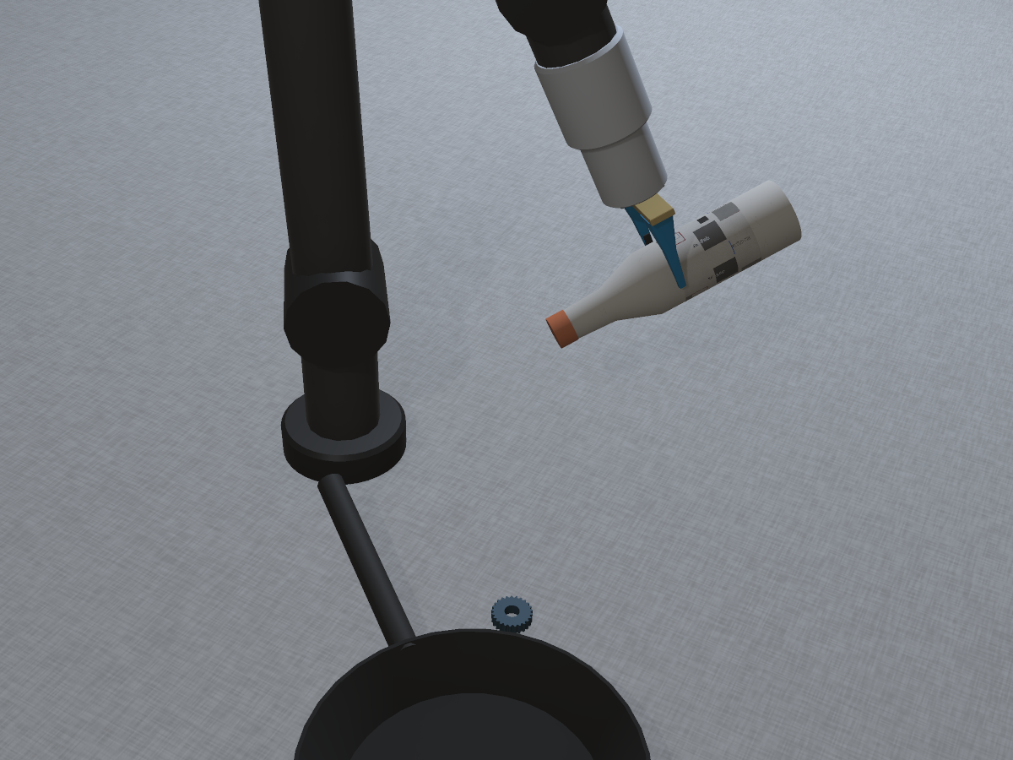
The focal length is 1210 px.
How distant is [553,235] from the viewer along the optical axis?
1.47 meters

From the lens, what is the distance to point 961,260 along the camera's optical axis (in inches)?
57.13

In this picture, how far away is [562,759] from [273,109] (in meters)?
0.53

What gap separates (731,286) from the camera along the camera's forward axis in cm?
138.8

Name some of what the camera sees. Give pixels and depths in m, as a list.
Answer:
- bottle (700, 259): 1.044 m

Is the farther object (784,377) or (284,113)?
(784,377)

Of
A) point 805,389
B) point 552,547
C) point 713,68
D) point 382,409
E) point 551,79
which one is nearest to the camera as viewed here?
point 551,79

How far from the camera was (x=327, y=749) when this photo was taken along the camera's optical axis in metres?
0.84

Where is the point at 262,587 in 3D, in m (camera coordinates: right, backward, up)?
(-0.199, -0.994, -0.170)

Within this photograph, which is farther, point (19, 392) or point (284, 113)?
point (19, 392)

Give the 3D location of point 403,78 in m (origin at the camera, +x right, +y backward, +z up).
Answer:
(-0.155, -1.836, 0.456)

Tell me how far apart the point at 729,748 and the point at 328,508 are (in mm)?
360

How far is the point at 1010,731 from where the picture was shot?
90.1cm

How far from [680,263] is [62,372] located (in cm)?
62.8

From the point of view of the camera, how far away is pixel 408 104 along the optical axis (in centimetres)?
176.0

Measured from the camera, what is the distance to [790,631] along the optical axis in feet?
3.19

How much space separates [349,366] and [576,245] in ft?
1.64

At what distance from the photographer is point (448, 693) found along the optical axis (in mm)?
907
